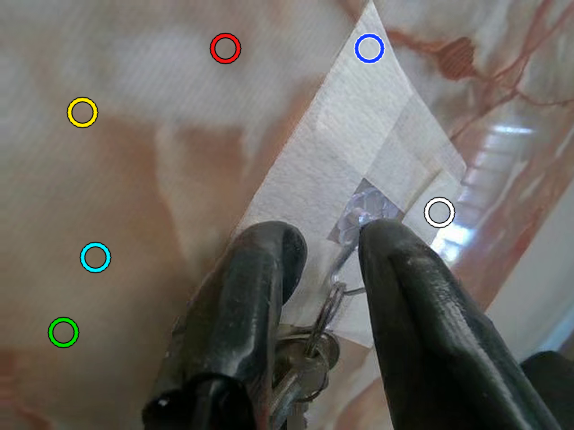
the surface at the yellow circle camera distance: 7.5 cm.
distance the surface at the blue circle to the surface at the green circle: 11.3 cm.
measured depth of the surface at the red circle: 8.7 cm.
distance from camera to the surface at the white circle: 16.5 cm.
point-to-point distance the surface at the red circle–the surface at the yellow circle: 3.6 cm.
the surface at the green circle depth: 8.4 cm.
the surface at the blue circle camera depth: 10.9 cm.
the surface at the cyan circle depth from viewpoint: 8.4 cm.
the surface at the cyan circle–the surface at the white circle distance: 14.1 cm.
